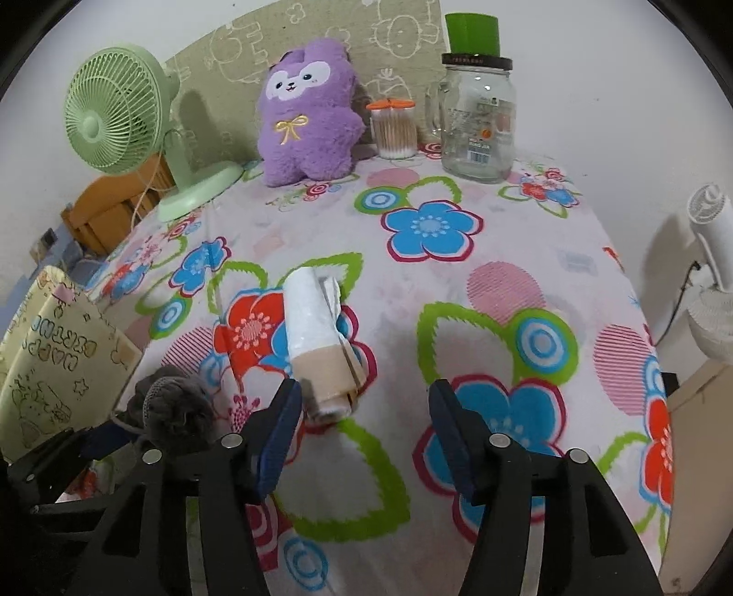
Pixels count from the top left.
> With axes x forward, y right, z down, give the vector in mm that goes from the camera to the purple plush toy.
[258, -64, -227]
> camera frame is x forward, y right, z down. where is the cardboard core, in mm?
[144, -24, 13]
